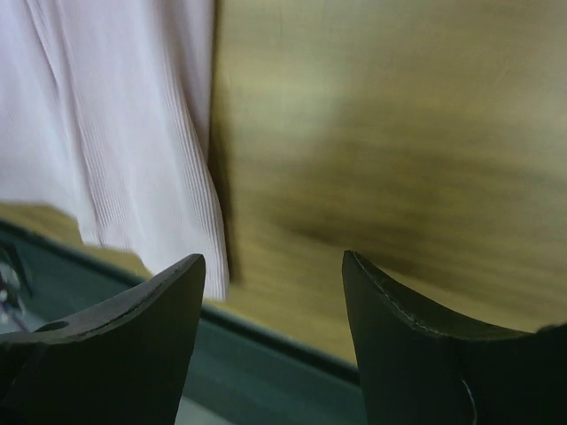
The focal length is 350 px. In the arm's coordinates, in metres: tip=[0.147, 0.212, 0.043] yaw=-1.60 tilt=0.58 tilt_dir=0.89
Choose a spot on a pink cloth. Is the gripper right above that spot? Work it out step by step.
Pink cloth: at (104, 79)
Where the gripper would land: (294, 236)
Offset right in the image ~ -0.099 m
Offset up in the image ~ 0.065 m
Image right, in the arm's axes = (cos(yaw), sin(yaw)) = (cos(-1.60), sin(-1.60)) = (-0.029, -1.000)
Image up, in the arm's axes = (-sin(yaw), cos(yaw)) = (1.000, -0.029)
Move = offset right * image right + offset up * image up = -0.099 * (-0.029, -1.000) + 0.065 * (1.000, -0.029) = (0.068, 0.097) m
Target = tip + move = (0.147, 0.212) + (0.068, 0.097) = (0.215, 0.309) m
Length of the move = sqrt(0.068**2 + 0.097**2) = 0.118 m
Lined up (within 0.02 m)? 0.118 >= 0.02, so no
